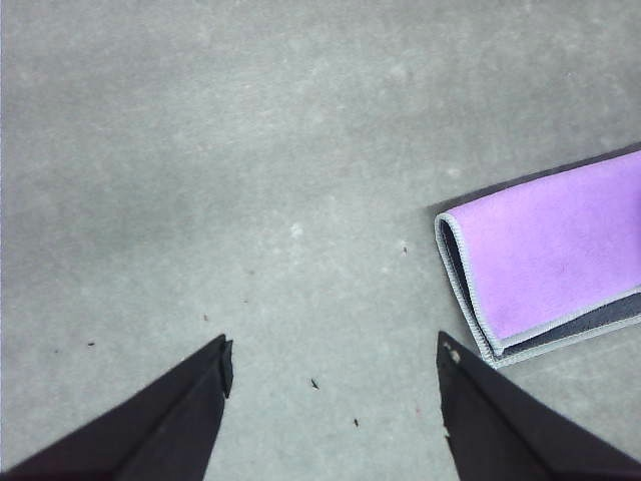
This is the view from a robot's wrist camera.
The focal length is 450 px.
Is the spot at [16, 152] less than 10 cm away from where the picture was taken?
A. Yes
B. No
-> B. No
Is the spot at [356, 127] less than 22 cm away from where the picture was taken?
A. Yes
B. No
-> B. No
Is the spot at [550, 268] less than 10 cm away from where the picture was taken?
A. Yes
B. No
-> B. No
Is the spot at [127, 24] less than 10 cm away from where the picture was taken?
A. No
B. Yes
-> A. No
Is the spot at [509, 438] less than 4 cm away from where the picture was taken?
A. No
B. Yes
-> A. No
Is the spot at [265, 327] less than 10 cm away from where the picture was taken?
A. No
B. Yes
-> A. No
